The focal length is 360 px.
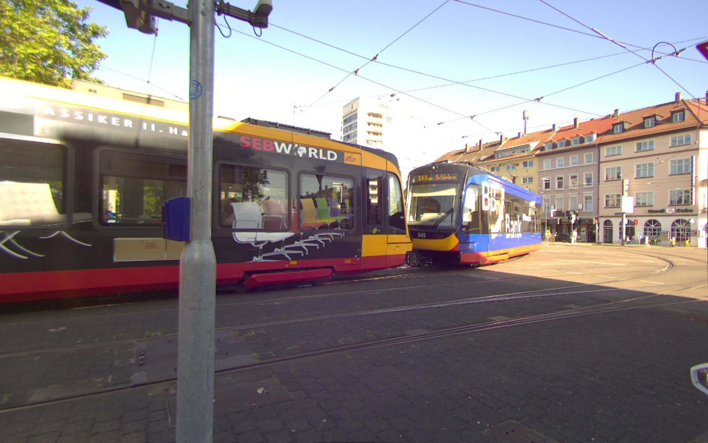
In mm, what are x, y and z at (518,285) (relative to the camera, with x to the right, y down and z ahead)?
(3733, 1364, 8380)

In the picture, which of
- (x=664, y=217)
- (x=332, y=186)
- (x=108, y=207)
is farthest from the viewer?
(x=664, y=217)

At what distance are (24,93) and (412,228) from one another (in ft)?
27.3

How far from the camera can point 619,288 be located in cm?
843

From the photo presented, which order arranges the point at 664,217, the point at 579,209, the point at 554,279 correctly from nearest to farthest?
the point at 554,279, the point at 664,217, the point at 579,209

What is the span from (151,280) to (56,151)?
3.28 m

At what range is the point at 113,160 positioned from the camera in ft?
18.9

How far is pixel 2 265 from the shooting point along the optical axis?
16.2 feet

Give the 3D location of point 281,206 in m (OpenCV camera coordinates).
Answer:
(-1.55, -0.35, 7.53)

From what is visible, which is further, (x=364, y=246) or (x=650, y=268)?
(x=650, y=268)

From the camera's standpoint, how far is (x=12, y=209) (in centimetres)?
504

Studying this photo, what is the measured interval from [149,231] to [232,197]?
4.96ft

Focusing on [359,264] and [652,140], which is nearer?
[359,264]

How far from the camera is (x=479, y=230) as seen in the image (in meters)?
11.9

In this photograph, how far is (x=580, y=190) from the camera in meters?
56.9

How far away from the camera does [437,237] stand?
434 inches

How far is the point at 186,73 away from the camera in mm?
1702

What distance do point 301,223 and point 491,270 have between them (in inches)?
259

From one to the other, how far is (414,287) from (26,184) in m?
6.85

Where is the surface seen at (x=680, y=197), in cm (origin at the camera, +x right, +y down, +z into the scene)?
(4357, -345, 4886)

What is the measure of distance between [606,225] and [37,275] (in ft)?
218

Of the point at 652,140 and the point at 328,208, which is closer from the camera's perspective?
the point at 328,208

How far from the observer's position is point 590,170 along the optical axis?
183 feet
